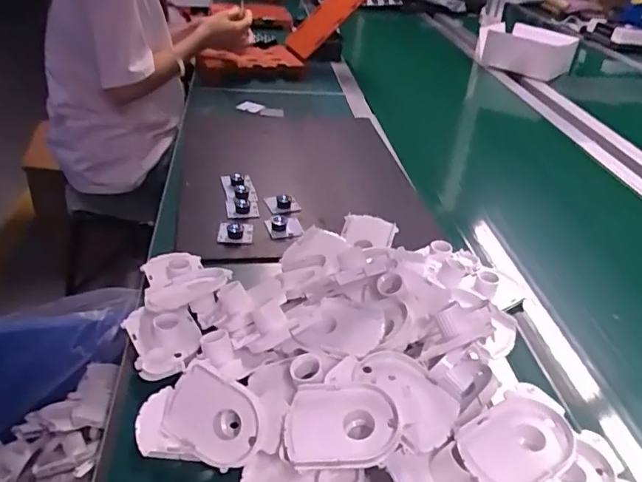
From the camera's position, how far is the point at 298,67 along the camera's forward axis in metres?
1.236

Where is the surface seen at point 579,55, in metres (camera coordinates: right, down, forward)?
(0.779, -0.558, 1.657)

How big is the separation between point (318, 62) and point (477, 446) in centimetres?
109.0

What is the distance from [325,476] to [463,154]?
1.528 m

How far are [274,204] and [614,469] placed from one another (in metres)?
0.527

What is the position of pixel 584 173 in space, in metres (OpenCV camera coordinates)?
(0.783, -0.201, 1.638)

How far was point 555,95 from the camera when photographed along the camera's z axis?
1341 millimetres

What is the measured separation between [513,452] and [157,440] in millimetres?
279

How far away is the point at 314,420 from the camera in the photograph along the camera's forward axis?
0.423 meters

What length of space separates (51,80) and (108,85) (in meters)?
0.116

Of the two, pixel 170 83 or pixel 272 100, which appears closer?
pixel 170 83

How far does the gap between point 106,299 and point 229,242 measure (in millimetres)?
220

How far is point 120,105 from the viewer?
1.083 meters

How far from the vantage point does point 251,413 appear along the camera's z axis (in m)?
0.441

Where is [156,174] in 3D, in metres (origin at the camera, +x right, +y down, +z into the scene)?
(-0.340, -0.139, 1.139)

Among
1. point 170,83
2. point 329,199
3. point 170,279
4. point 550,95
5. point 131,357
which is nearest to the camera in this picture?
point 131,357

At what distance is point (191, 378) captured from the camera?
45.8cm

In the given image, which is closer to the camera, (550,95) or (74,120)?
(74,120)

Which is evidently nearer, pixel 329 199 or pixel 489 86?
pixel 329 199

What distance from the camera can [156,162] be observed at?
1.194m

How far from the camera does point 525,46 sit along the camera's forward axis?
1410 mm

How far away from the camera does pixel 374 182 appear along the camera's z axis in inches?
47.30

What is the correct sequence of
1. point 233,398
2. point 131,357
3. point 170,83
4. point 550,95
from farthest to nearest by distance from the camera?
point 550,95 > point 170,83 > point 131,357 > point 233,398
